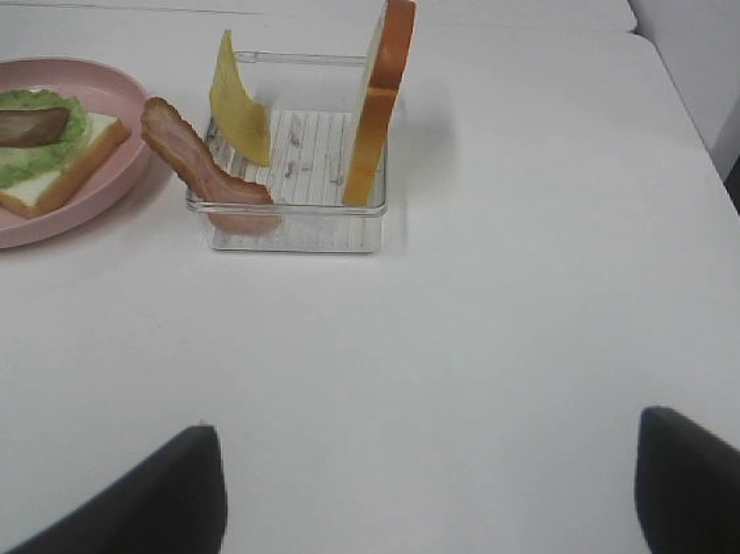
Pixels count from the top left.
Query: how far till the fingertips are even with the crust @ 62,189
Use inches.
Result: 14.7 inches.
Query: Relative to where the hand is now, is the crust @ 62,189 left or right?
Result: Left.
